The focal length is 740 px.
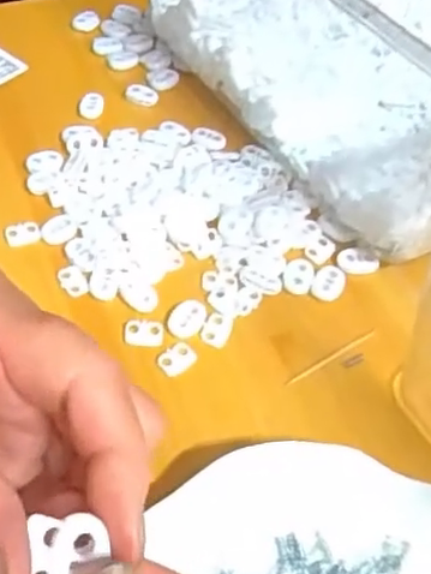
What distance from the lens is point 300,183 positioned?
0.444m

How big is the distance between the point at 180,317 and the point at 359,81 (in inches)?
9.16

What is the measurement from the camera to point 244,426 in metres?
0.356

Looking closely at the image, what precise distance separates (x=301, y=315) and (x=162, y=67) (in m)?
0.213

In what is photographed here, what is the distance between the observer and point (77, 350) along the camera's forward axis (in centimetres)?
19.7

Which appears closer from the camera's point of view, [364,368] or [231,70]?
[364,368]

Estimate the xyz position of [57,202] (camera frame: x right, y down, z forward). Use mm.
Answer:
(-91, -48, 414)

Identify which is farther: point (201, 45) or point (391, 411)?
point (201, 45)

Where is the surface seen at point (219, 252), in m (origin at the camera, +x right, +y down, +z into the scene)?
(0.001, -0.020, 0.409)

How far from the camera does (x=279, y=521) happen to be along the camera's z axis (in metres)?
0.314

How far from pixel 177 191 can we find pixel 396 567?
0.213 metres

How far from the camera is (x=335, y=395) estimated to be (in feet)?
1.225

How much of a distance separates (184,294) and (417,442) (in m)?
0.127

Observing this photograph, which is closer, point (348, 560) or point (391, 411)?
point (348, 560)

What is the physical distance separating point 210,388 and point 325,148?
17.6cm

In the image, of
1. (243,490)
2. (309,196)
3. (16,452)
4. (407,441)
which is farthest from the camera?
(309,196)

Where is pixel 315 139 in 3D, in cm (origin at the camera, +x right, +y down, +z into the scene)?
(5.9, -9.0, 45.5)

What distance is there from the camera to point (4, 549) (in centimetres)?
17.2

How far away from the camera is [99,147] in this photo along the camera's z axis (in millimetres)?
440

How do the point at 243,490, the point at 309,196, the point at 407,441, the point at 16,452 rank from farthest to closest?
1. the point at 309,196
2. the point at 407,441
3. the point at 243,490
4. the point at 16,452

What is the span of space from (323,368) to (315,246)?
76mm

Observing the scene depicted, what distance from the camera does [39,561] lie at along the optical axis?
0.606 ft

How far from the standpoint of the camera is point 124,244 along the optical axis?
397mm
